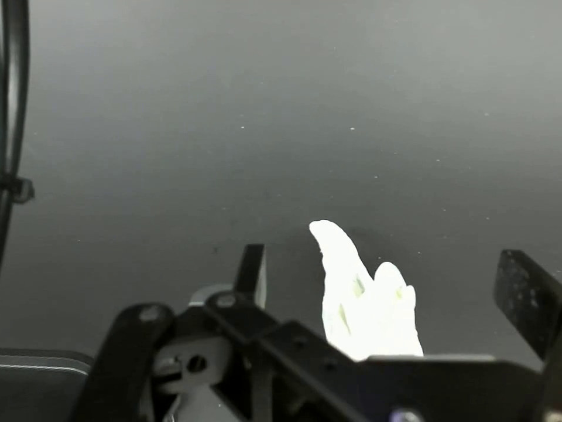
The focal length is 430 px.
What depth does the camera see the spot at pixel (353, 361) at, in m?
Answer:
0.085 m.
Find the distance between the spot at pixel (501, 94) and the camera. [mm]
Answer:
448 mm.
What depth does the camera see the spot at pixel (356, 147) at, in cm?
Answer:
47.3 cm.
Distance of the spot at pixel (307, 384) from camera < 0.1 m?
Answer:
Yes.
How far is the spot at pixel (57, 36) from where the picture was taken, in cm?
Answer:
47.5 cm.
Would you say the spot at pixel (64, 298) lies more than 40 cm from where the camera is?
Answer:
Yes.
